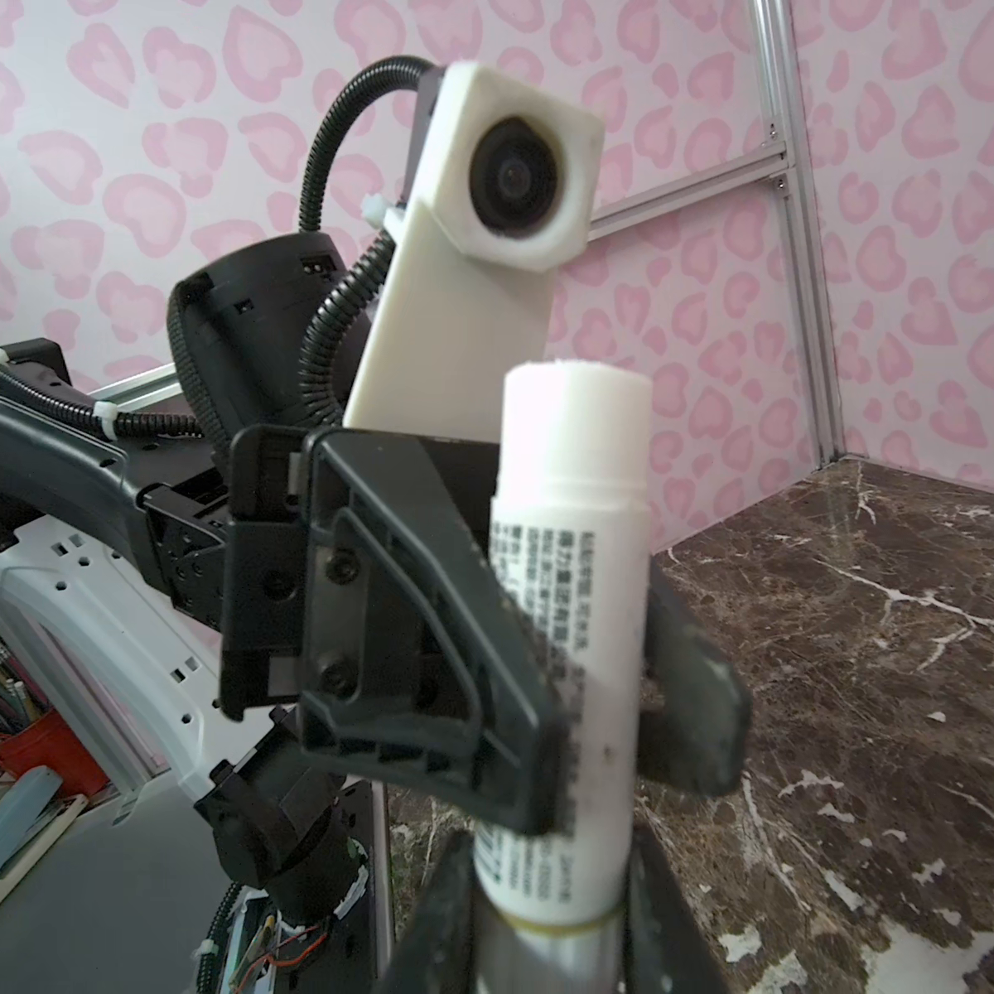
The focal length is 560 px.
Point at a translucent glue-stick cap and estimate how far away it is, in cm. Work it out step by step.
Pixel: (577, 408)
Endpoints: (502, 428), (649, 437)
Apparent size = √((649 − 502)² + (437 − 428)²) = 147 px
Physical size ≈ 2.2 cm
Depth = focal length × physical size ÷ apparent size = 560 × 2.2 ÷ 147 = 8.4 cm
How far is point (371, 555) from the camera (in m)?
0.111
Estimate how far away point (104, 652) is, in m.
0.346
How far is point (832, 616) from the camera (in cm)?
53.0
